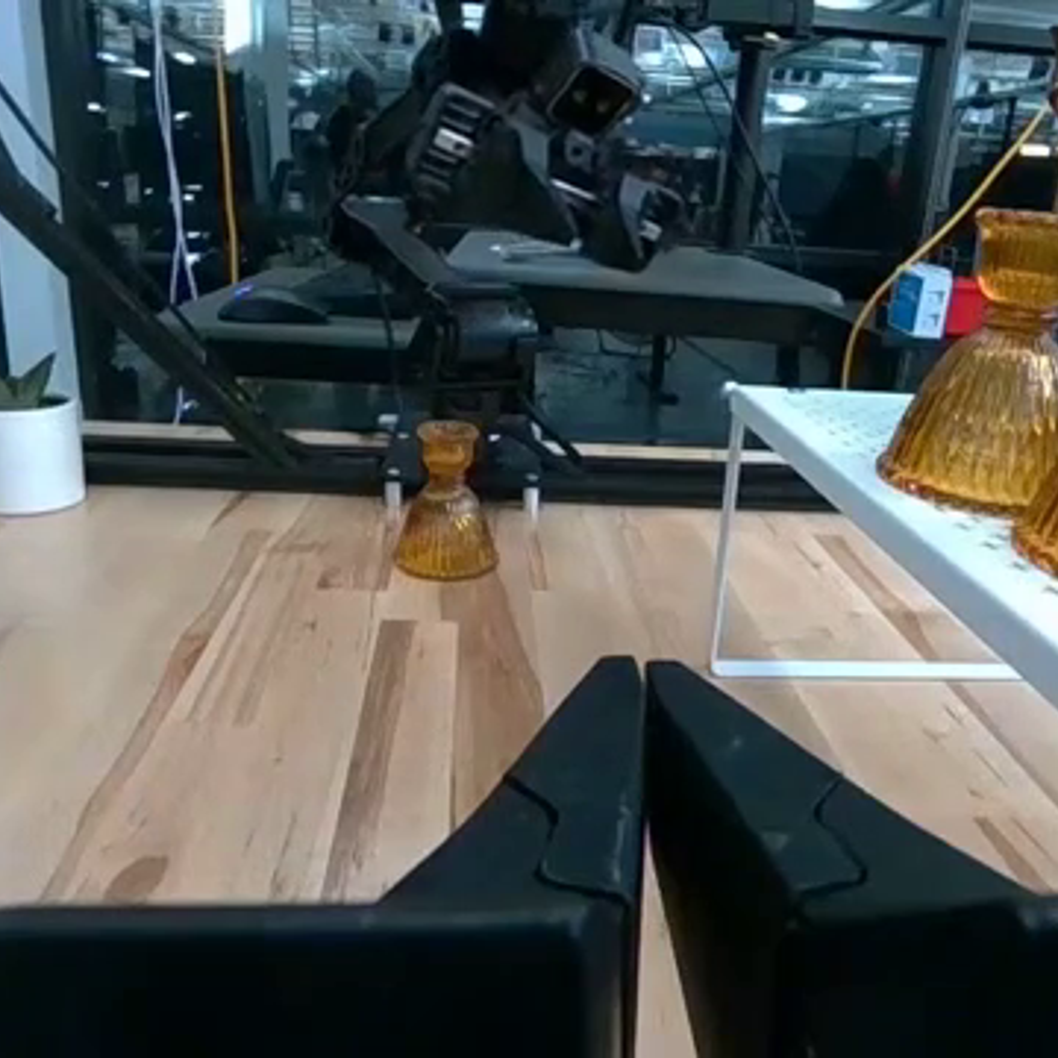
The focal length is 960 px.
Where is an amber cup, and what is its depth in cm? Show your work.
Position in the image: (445, 545)
Edge pixels: (445, 421), (445, 577)
Size in pixels = 577 − 421 = 156 px
Physical size ≈ 9.8 cm
Depth = focal length × physical size / size in pixels = 960 × 9.8 / 156 = 60.3 cm
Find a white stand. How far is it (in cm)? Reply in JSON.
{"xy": [894, 665], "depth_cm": 52.7}
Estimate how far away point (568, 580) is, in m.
0.615
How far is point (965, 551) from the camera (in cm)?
26.3
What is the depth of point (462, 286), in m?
0.709
